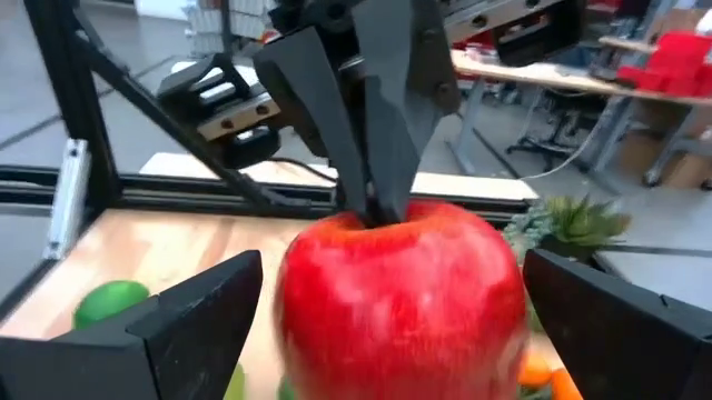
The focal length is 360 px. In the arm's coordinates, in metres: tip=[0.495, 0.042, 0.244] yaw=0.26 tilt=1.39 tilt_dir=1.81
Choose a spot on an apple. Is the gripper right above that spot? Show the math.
Apple: at (401, 300)
Going straight down, the gripper lands at: (392, 262)
Gap right in the image ≈ -0.001 m
Gap up in the image ≈ -0.024 m
Image right, in the arm's axes = (cos(yaw), sin(yaw)) = (cos(0.26), sin(0.26)) = (0.966, 0.257)
Image up, in the arm's axes = (-sin(yaw), cos(yaw)) = (-0.257, 0.966)
Move = gap right × image right + gap up × image up = -0.001 × (0.966, 0.257) + (-0.024) × (-0.257, 0.966) = (0.005, -0.023) m
Target = tip + move = (0.495, 0.042) + (0.005, -0.023) = (0.500, 0.019) m
Length of the move = √(0.005² + (-0.023)²) = 0.024 m
Lined up (within 0.02 m)? 0.024 ≥ 0.02, so no
